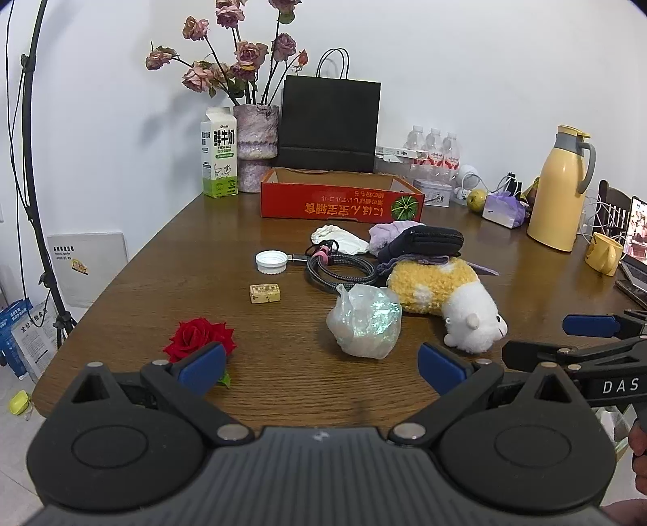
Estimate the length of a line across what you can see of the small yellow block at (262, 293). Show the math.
Physical size ≈ 3.1 cm
Endpoints: (250, 294), (280, 292)
Size in pixels = √((280 - 250)² + (294 - 292)²) = 30 px
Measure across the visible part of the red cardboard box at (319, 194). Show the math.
Physical size ≈ 31.9 cm
Endpoints: (261, 192), (423, 200)
Size in pixels = √((423 - 261)² + (200 - 192)²) = 162 px
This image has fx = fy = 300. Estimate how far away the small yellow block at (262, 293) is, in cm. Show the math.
Depth = focal length × physical size / size in pixels = 300 × 3.1 / 30 = 31.0 cm
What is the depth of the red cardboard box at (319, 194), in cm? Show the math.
Depth = focal length × physical size / size in pixels = 300 × 31.9 / 162 = 59.1 cm
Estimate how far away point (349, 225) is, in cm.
57.0
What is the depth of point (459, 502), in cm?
3.6
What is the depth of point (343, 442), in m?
0.056
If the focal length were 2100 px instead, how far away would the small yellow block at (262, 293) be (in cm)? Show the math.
Depth = focal length × physical size / size in pixels = 2100 × 3.1 / 30 = 217.0 cm
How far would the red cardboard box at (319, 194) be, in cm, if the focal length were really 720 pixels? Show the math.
Depth = focal length × physical size / size in pixels = 720 × 31.9 / 162 = 141.8 cm
